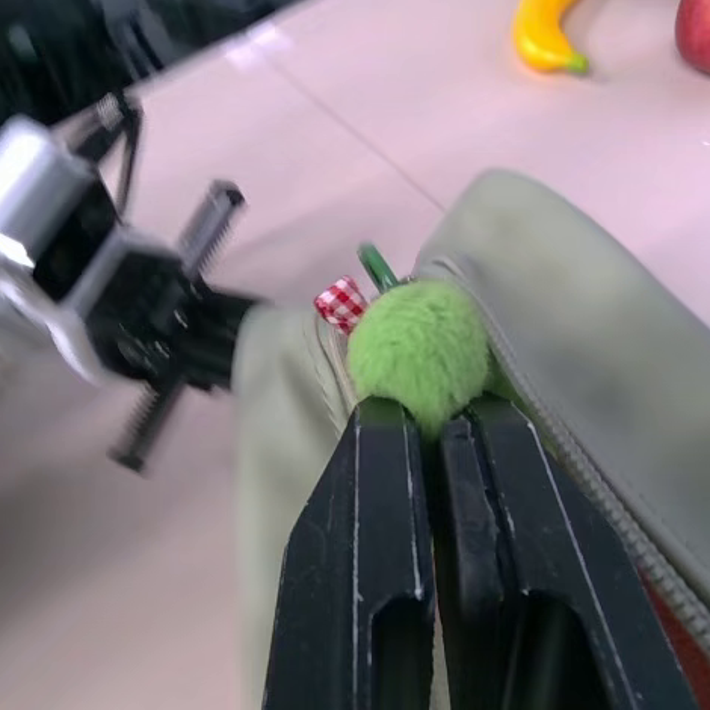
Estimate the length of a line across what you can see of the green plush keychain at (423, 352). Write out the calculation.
Real size ~ 2.2 cm
Edges: (360, 322), (487, 383)
Apparent size = sqrt((487 - 360)**2 + (383 - 322)**2) = 141 px
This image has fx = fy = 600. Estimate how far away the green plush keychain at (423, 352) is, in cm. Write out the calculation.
Distance = focal length * real size / apparent size = 600 * 2.2 / 141 = 9.4 cm
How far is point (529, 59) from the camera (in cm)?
41.3
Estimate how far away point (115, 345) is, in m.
0.22
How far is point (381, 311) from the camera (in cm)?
9.4
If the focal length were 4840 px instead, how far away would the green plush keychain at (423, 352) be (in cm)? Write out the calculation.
Distance = focal length * real size / apparent size = 4840 * 2.2 / 141 = 75.5 cm
